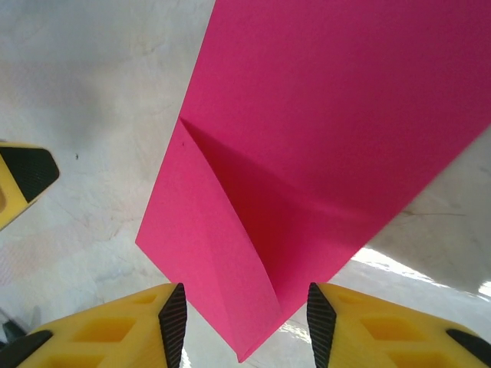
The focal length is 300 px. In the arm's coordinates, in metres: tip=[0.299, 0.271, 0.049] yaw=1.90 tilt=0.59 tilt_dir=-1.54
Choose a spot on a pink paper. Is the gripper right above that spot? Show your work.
Pink paper: at (326, 107)
Where the gripper would land: (295, 247)
Offset right in the image ~ 0.011 m
Offset up in the image ~ 0.056 m
Image right, in the arm's axes = (cos(yaw), sin(yaw)) = (cos(1.90), sin(1.90)) = (-0.323, 0.946)
Image up, in the arm's axes = (-sin(yaw), cos(yaw)) = (-0.946, -0.323)
Move = offset right * image right + offset up * image up = 0.011 * (-0.323, 0.946) + 0.056 * (-0.946, -0.323) = (-0.057, -0.008) m
New position = tip + move = (0.299, 0.271) + (-0.057, -0.008) = (0.242, 0.263) m
Distance to move = sqrt((-0.057)**2 + (-0.008)**2) = 0.058 m
Lined up (within 0.02 m)? 0.058 >= 0.02, so no
